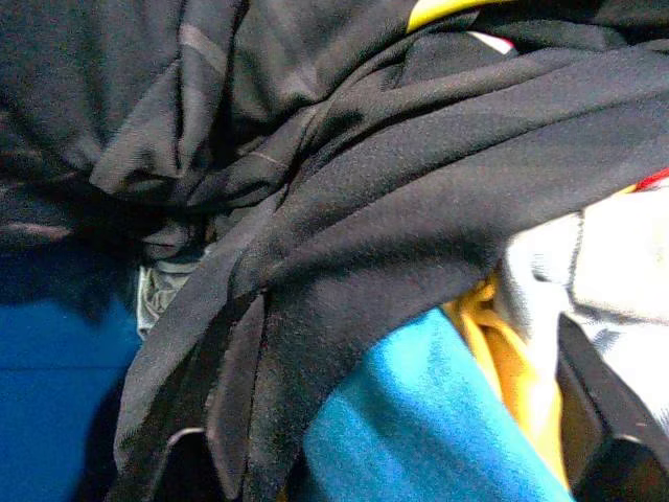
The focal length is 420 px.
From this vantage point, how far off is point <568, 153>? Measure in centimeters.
Somewhere near 8.7 cm.
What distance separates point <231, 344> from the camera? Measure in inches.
About 3.3 in from the camera.
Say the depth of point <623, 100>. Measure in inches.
Close to 3.6 in.
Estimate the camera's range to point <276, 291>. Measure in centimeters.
About 10.1 cm.
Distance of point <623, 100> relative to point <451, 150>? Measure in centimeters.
That's roughly 4.0 cm.
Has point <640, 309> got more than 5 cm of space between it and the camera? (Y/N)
Y
